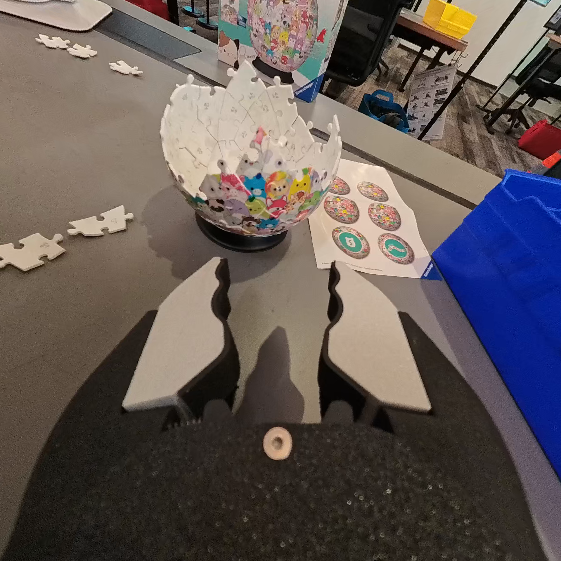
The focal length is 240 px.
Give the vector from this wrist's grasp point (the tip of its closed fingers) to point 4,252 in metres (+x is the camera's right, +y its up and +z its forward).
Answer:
(-0.187, 0.009, 0.017)

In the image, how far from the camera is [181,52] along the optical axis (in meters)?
0.41

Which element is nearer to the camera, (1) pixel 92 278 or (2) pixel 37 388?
(2) pixel 37 388

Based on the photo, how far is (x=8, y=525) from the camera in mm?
102

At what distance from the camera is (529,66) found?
299.2 cm

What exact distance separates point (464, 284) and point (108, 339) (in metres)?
0.31

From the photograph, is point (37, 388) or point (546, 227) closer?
point (37, 388)

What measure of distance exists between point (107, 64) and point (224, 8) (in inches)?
8.34

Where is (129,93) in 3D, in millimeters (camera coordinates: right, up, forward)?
(-196, 243, 306)

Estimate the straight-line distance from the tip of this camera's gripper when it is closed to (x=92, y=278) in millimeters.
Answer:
136

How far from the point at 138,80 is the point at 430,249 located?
453 mm

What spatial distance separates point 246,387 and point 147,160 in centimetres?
24.8

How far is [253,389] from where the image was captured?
15.5cm

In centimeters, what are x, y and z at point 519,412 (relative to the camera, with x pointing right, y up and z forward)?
(19.7, -10.9, 19.4)

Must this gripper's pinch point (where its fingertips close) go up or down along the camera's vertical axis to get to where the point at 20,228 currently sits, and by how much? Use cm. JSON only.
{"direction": "up", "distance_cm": 2.8}

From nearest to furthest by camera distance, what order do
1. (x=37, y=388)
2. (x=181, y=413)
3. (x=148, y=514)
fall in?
(x=148, y=514) → (x=181, y=413) → (x=37, y=388)

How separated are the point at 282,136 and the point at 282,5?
1.049 ft

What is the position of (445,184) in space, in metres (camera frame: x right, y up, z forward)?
(0.275, 0.159, 0.392)

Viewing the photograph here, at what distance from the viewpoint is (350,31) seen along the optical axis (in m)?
1.26

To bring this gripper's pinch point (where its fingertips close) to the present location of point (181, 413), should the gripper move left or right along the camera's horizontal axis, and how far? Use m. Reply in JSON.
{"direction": "left", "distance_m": 0.026}

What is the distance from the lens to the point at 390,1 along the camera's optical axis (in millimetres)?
1143

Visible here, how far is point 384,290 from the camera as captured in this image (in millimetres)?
231

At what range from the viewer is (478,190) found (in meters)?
0.41

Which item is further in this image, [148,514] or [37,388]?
[37,388]

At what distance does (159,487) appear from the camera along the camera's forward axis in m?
0.04

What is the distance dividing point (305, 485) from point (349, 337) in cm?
4.4

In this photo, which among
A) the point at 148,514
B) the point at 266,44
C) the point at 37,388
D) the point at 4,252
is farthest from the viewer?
the point at 266,44
